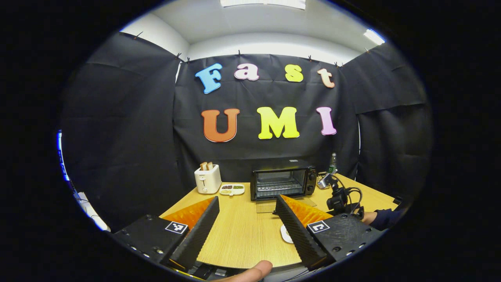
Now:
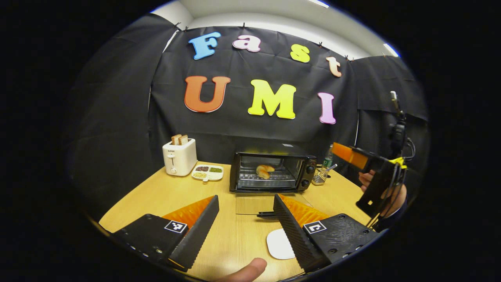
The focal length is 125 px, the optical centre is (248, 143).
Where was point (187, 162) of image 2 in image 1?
[215, 183]
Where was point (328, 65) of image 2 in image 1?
[320, 78]
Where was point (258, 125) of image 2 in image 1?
[269, 147]
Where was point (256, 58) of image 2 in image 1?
[257, 86]
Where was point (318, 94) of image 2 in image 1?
[317, 109]
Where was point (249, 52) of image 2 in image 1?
[250, 81]
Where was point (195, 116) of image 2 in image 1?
[215, 146]
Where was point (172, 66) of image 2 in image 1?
[186, 102]
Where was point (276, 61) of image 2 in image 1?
[275, 86]
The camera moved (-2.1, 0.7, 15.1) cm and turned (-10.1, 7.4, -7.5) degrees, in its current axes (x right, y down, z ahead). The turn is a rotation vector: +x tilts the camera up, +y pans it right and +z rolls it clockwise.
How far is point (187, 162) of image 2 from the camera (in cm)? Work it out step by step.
In image 1: (215, 183)
Lens distortion: too large to triangulate
Estimated depth ≈ 50.6 cm
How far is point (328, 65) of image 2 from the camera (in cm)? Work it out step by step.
In image 1: (320, 78)
Lens distortion: too large to triangulate
Estimated depth ≈ 73.8 cm
